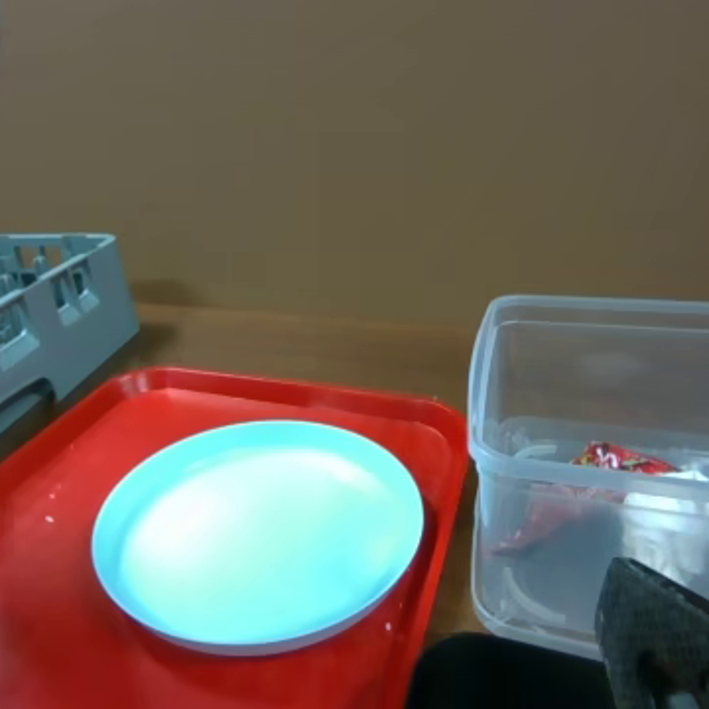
<question>How far does the plate at (260, 524) sit from the gripper fingertips (centimetres)? A rough figure will do.</question>
<answer>29 cm</answer>
